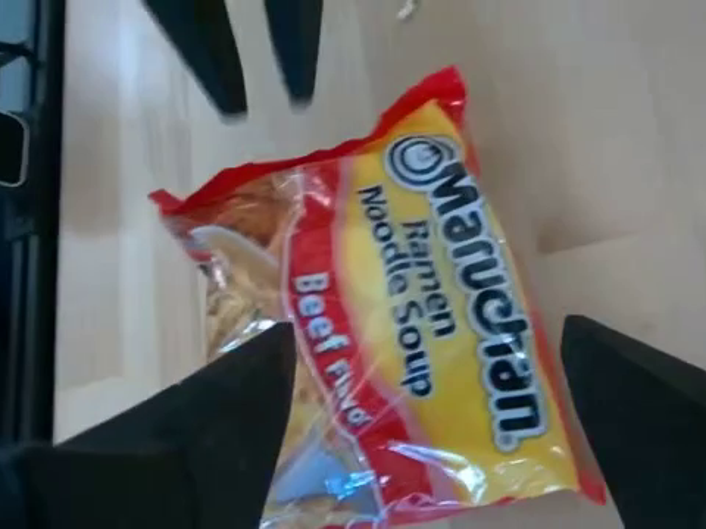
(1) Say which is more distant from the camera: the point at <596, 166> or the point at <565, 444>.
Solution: the point at <596, 166>
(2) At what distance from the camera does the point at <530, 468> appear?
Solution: 11.7 cm
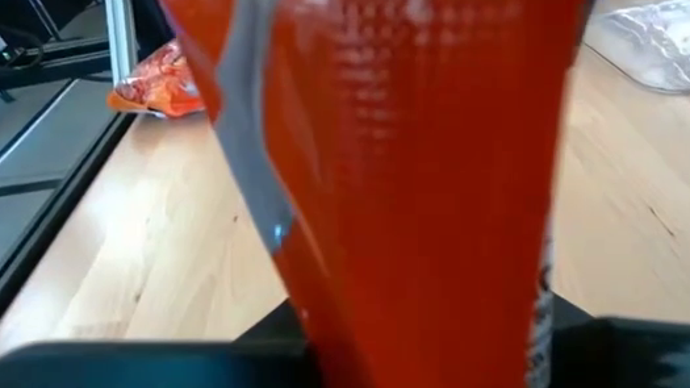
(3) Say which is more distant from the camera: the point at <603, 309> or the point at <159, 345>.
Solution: the point at <603, 309>
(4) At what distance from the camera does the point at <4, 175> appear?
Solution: 175.0 cm
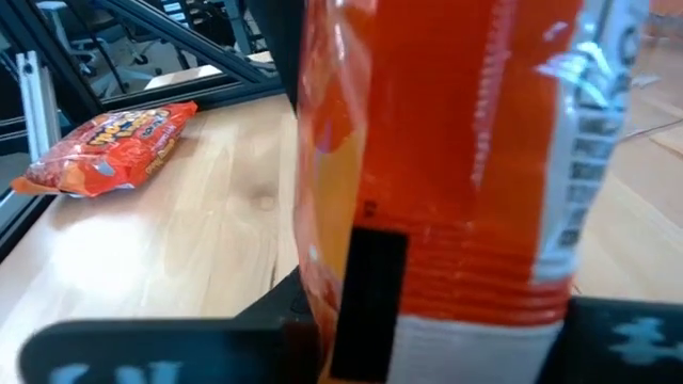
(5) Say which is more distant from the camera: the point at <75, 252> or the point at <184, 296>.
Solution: the point at <75, 252>
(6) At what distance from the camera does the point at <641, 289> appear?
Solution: 17.2 cm
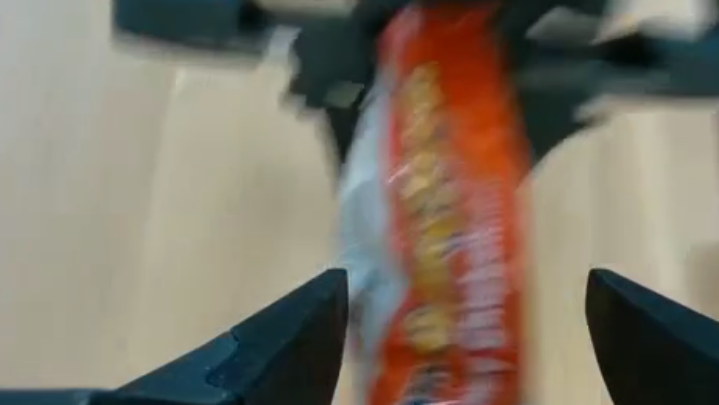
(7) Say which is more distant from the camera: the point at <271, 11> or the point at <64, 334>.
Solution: the point at <64, 334>
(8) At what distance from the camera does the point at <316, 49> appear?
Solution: 15.2 cm
